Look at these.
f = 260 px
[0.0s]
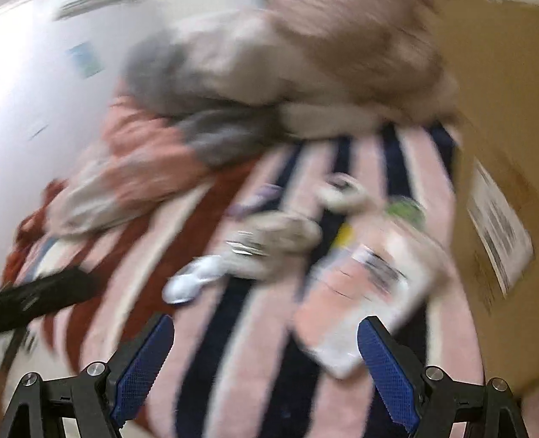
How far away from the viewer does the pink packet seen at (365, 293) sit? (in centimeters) 14.9 centimeters
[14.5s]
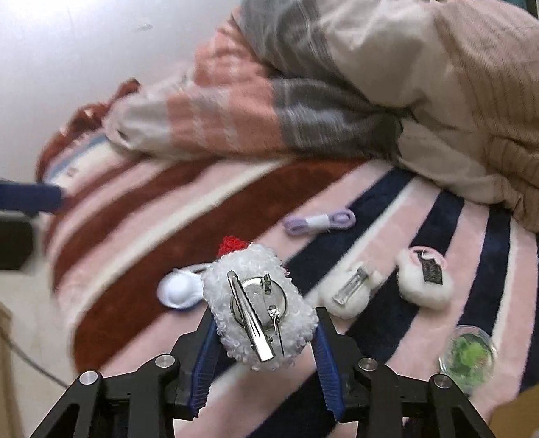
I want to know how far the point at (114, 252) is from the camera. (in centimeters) 23.3 centimeters
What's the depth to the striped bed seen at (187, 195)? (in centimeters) 28.8 centimeters
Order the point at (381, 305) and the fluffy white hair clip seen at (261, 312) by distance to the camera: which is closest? the fluffy white hair clip seen at (261, 312)
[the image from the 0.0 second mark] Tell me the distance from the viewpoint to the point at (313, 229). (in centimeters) 22.1 centimeters
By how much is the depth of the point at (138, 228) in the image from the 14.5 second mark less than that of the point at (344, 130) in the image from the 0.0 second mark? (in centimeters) 10.3 centimeters
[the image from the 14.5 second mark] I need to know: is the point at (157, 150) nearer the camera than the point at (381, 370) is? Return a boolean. false
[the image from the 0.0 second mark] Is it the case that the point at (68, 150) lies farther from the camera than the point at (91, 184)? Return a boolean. true
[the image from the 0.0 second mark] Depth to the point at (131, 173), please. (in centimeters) 36.2 centimeters
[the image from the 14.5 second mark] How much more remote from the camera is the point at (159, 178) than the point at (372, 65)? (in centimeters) 10.0 centimeters
